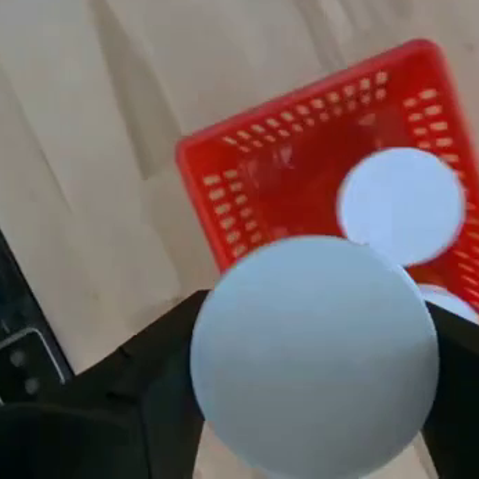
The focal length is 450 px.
The distance from the fingertips to the basket at (x=294, y=177) is 0.138m.
